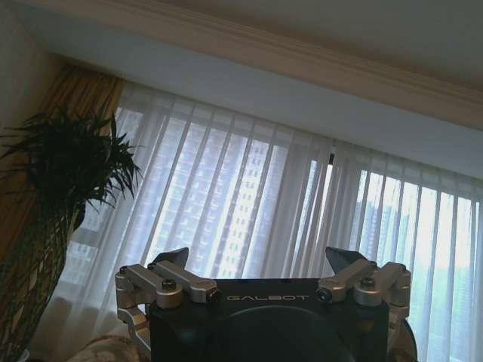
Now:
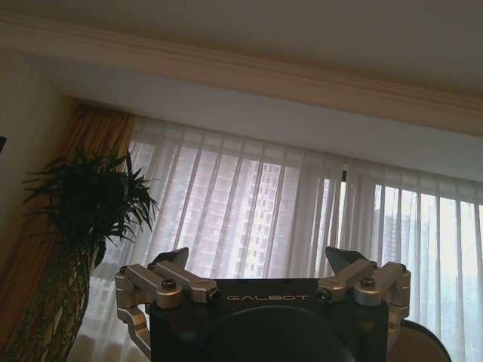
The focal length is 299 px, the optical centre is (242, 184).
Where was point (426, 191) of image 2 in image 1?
[410, 180]
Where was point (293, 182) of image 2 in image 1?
[280, 162]
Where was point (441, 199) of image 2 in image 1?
[423, 188]
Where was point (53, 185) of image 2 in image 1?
[32, 143]
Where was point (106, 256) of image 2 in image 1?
[86, 219]
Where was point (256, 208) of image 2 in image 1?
[242, 187]
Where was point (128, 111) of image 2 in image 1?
[117, 75]
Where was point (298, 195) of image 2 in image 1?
[284, 175]
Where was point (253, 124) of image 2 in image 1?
[244, 99]
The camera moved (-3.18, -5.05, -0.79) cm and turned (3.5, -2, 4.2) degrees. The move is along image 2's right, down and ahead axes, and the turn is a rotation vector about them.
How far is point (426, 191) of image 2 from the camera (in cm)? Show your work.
Match in image 1: (410, 180)
Lens distortion: small
Without the rotation = (410, 180) rotated by (-3.5, 2, -4.2) degrees = (424, 185)
Parallax in y = 185 - 191 = -6 px, too small to triangulate
Estimated depth: about 268.7 cm
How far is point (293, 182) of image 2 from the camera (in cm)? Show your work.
Match in image 1: (280, 162)
Lens distortion: small
Without the rotation = (280, 162) rotated by (-3.5, 2, -4.2) degrees = (289, 177)
Parallax in y = 177 - 182 = -5 px, too small to triangulate
Estimated depth: about 264.3 cm
